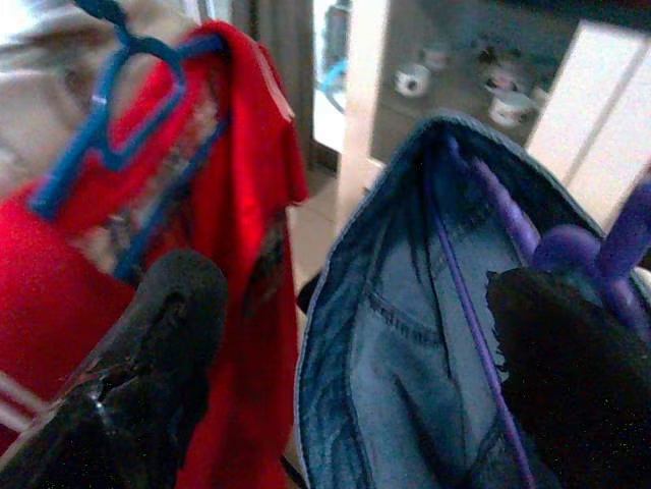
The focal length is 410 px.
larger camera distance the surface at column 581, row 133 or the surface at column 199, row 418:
surface at column 581, row 133
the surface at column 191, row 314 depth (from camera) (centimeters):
7.8
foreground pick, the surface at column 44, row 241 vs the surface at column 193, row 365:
surface at column 193, row 365
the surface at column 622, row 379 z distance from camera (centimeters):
6.4
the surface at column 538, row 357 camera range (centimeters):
8.1
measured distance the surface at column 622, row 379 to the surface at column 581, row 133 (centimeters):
48.9
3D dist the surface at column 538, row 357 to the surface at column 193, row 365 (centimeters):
6.8
